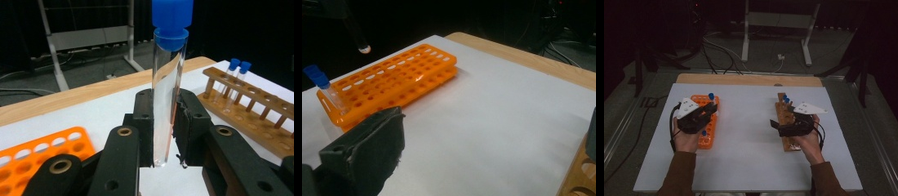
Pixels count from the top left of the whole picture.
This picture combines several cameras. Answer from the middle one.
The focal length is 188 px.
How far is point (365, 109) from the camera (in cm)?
29.3
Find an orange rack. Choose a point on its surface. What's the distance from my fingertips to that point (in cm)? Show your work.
Where the fingertips would meet: at (490, 113), depth ≈ 11.2 cm
Orange rack: at (391, 82), depth ≈ 34.0 cm
Ahead = object depth − fingertip depth = 34.0 − 11.2 = 22.8 cm
Right of the fingertips ≈ -16.1 cm
Down from the fingertips ≈ -4.4 cm
Straight-line distance = √(ahead² + right² + down²) = √(22.8² + (-16.1)² + (-4.4)²) = 28.3 cm
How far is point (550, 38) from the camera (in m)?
1.819
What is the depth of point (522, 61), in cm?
48.5
